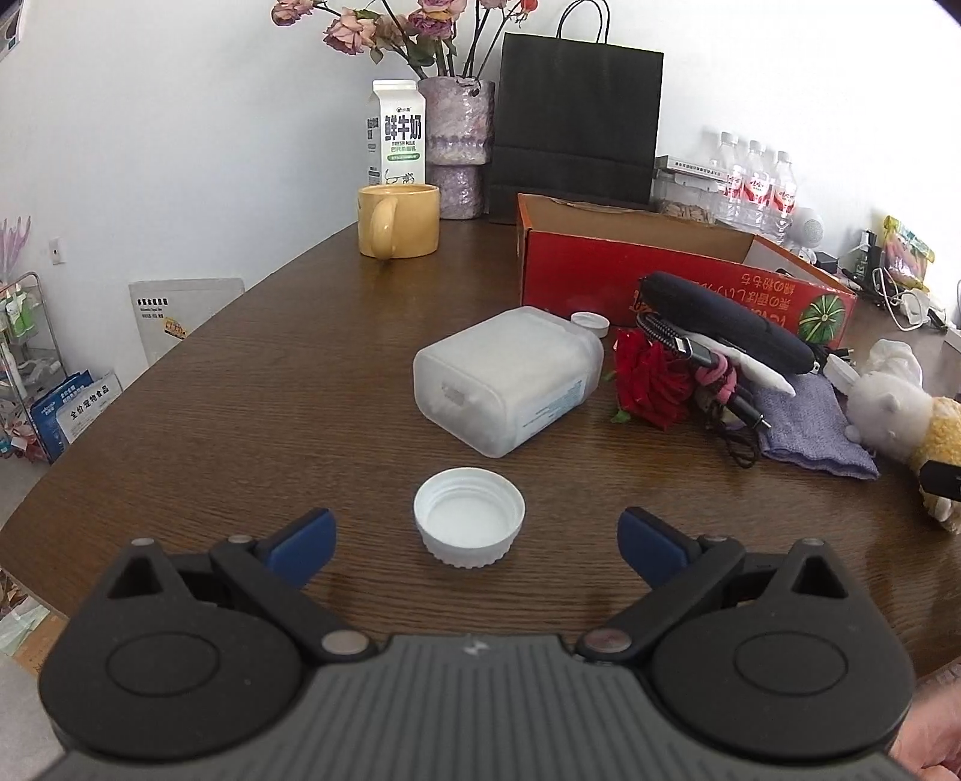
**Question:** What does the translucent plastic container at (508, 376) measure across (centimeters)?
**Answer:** Maybe 6 centimeters.

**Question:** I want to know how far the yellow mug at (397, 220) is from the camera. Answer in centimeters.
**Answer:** Around 45 centimeters.

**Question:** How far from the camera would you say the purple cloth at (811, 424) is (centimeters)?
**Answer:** It's about 22 centimeters away.

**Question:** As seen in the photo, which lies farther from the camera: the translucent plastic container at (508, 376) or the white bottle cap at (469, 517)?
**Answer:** The translucent plastic container sits farther back.

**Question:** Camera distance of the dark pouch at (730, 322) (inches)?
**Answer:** 9 inches.

